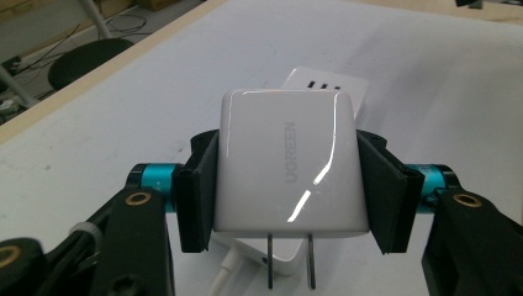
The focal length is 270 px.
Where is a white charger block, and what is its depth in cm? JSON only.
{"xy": [289, 190], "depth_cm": 9.0}
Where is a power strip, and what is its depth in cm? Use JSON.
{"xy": [306, 78], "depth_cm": 30.3}
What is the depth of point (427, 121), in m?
0.283
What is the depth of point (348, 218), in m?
0.087
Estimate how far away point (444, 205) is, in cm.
6.9
